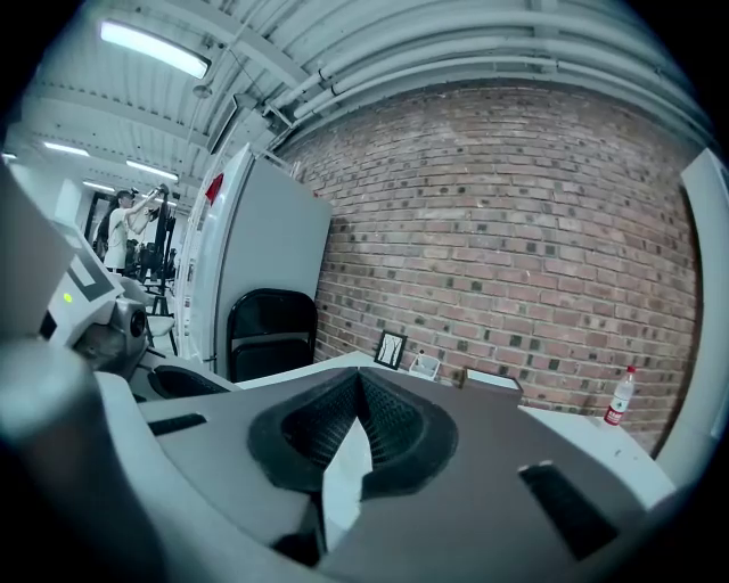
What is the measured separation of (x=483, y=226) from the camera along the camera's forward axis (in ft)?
1.90

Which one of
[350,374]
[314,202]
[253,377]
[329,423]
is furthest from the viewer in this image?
[314,202]

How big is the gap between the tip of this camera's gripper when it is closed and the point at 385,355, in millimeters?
662

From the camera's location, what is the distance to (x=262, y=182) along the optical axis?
57.0 cm

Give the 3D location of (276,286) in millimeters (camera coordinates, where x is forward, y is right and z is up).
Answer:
(712, -381, -5)

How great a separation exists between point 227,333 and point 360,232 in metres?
0.76

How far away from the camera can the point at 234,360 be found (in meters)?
0.53

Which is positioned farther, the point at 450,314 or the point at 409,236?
the point at 409,236

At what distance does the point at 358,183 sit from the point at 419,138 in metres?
0.45

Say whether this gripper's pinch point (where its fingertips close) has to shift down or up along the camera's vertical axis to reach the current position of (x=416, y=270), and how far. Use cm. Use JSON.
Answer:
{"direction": "up", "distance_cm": 11.7}

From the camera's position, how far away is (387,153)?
85.7 cm

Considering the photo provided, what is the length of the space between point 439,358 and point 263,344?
734mm

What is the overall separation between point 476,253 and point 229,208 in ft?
3.06

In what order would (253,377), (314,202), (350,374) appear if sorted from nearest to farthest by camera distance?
(350,374) < (253,377) < (314,202)

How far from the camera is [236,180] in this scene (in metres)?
0.48

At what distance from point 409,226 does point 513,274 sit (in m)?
0.48

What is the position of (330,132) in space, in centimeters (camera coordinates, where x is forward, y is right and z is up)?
(120.8, -27.8, 135.2)

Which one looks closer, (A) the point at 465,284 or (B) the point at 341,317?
(A) the point at 465,284

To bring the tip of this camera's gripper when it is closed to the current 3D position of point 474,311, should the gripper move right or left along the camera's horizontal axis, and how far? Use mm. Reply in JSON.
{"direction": "right", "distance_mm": 428}

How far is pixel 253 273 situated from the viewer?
615 millimetres

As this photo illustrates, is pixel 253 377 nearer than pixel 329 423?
No

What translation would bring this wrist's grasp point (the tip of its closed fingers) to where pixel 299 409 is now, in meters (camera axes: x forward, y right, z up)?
(-0.051, -0.017, 0.005)

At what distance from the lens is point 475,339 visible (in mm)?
559

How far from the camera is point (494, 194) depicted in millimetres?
554

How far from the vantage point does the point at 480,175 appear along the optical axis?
588 millimetres

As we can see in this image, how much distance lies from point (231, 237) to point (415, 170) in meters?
0.88

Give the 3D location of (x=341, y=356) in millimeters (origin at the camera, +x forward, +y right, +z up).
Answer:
(712, -92, -313)
